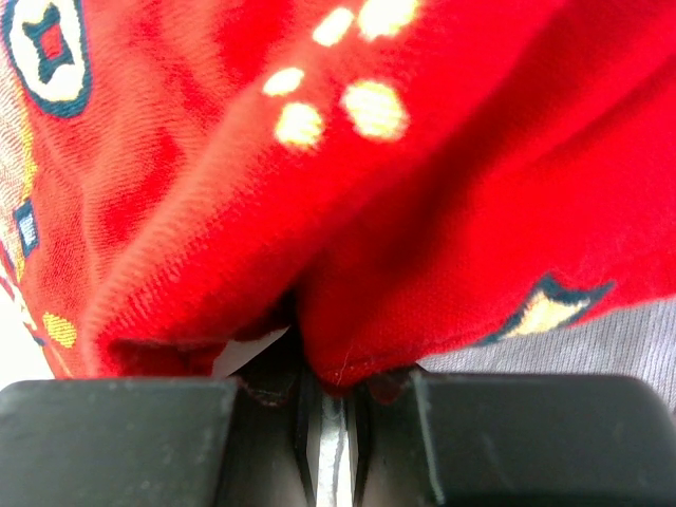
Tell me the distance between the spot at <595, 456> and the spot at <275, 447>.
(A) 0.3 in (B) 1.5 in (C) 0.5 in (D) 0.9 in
B
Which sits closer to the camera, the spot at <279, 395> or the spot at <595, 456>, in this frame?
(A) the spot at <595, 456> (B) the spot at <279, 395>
A
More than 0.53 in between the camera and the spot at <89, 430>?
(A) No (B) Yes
B
